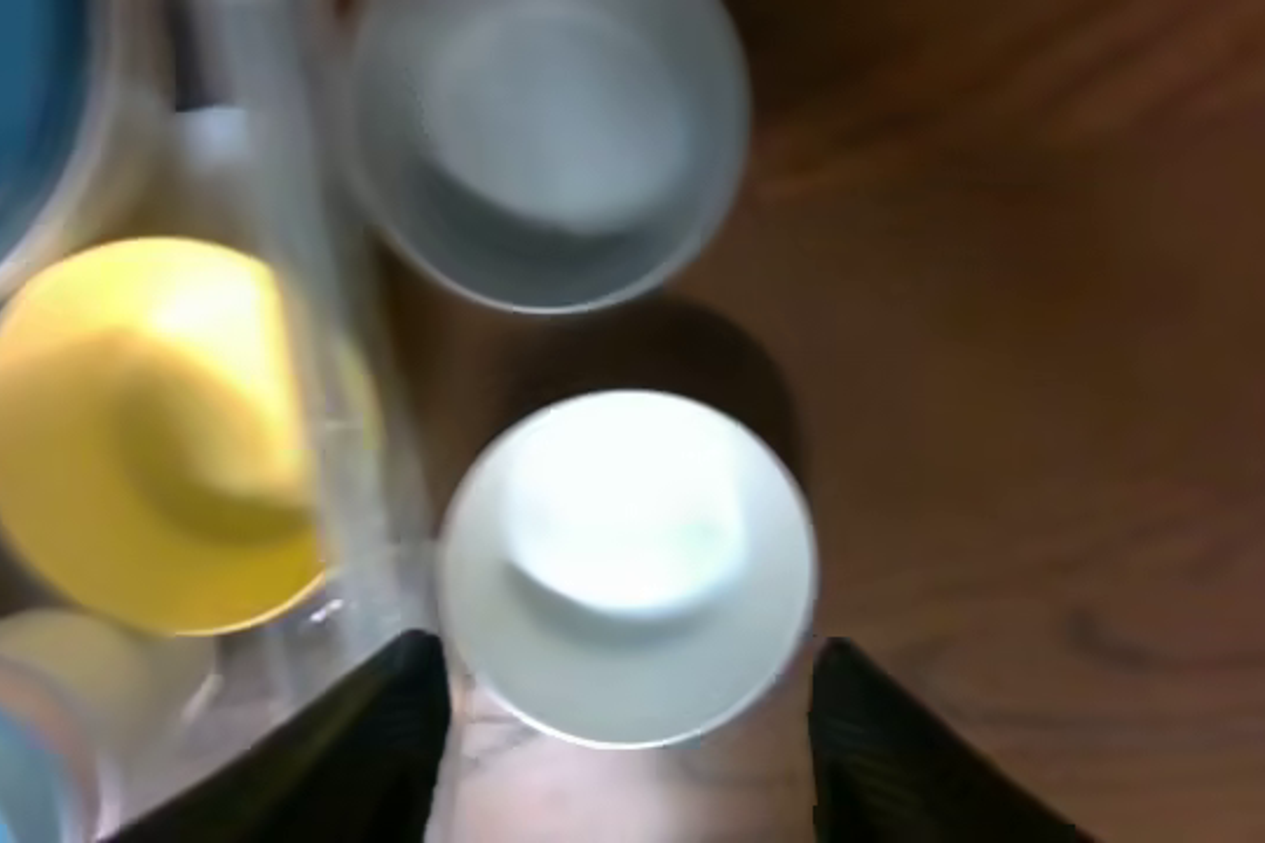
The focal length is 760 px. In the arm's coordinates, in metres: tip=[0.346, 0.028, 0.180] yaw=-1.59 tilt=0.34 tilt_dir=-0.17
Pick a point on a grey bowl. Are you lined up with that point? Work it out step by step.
Grey bowl: at (549, 214)
Going straight down, the gripper lands at: (594, 465)
Gap right in the image ≈ -0.017 m
Gap up in the image ≈ 0.091 m
Image right, in the arm's axes = (cos(yaw), sin(yaw)) = (cos(-1.59), sin(-1.59)) = (-0.019, -1.000)
Image up, in the arm's axes = (-sin(yaw), cos(yaw)) = (1.000, -0.019)
Move = gap right × image right + gap up × image up = -0.017 × (-0.019, -1.000) + 0.091 × (1.000, -0.019) = (0.091, 0.015) m
Target = tip + move = (0.346, 0.028) + (0.091, 0.015) = (0.437, 0.043) m
Distance to move = √(0.091² + 0.015²) = 0.092 m
Lined up (within 0.02 m)? 0.092 ≥ 0.02, so no
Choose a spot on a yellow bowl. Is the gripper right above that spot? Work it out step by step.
Yellow bowl: at (134, 422)
Going straight down, the gripper lands at: (594, 465)
Gap right in the image ≈ -0.159 m
Gap up in the image ≈ 0.017 m
Image right, in the arm's axes = (cos(yaw), sin(yaw)) = (cos(-1.59), sin(-1.59)) = (-0.019, -1.000)
Image up, in the arm's axes = (-sin(yaw), cos(yaw)) = (1.000, -0.019)
Move = gap right × image right + gap up × image up = -0.159 × (-0.019, -1.000) + 0.017 × (1.000, -0.019) = (0.020, 0.159) m
Target = tip + move = (0.346, 0.028) + (0.020, 0.159) = (0.366, 0.187) m
Distance to move = √(0.020² + 0.159²) = 0.160 m
Lined up (within 0.02 m)? 0.160 ≥ 0.02, so no
